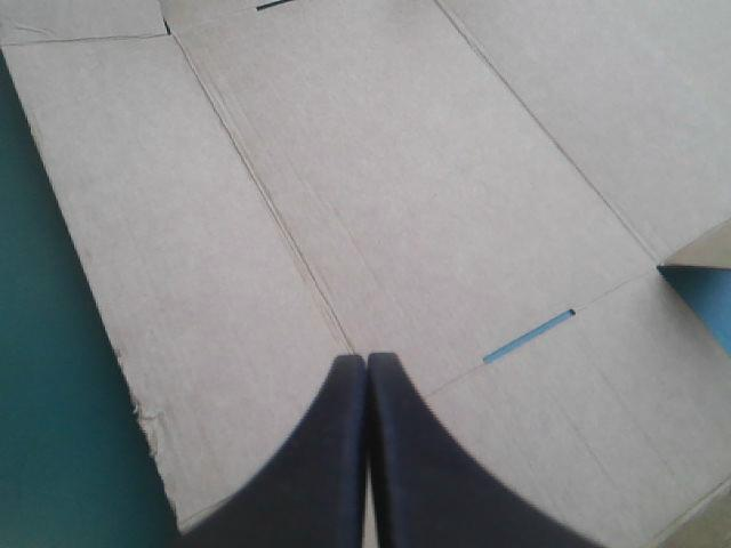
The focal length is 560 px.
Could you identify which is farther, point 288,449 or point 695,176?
point 695,176

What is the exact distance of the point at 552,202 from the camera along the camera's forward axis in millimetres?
323

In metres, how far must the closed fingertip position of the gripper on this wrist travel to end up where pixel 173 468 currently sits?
0.158

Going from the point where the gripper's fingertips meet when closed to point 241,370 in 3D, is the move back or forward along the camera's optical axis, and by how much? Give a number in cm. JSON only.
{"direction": "forward", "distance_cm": 14.3}

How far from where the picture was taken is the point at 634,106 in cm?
35.6

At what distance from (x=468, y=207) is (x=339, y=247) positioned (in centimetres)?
7.7

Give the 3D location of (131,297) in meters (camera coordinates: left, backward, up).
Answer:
(0.110, -0.274, -0.025)

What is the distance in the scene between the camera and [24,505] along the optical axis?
0.235 meters

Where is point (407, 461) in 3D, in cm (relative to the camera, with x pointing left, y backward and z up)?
(-0.6, -7.7, -2.9)

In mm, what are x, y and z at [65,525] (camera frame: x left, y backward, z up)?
(121, -234, -115)

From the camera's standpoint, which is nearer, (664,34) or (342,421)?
(342,421)

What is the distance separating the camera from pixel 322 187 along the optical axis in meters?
0.315

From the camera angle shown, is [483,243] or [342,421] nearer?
[342,421]

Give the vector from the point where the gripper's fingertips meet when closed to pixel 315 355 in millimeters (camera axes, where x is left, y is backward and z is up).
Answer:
(23, -150, -21)

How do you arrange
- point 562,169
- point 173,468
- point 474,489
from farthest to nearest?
point 562,169
point 173,468
point 474,489

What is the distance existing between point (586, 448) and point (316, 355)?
0.133 metres

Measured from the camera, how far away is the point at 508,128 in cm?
34.4

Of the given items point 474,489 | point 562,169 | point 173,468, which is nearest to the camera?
point 474,489

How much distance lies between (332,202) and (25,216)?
15.8 cm

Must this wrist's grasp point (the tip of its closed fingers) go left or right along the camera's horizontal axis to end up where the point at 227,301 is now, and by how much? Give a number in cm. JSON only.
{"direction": "left", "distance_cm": 6.7}

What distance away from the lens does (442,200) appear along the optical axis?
0.318 meters

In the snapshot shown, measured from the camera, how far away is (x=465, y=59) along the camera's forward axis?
1.198ft

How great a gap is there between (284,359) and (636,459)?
17.0 centimetres

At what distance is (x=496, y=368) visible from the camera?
0.912 feet

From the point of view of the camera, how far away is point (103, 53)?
1.124 ft

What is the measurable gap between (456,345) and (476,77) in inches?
6.99

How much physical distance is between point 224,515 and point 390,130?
29.1 centimetres
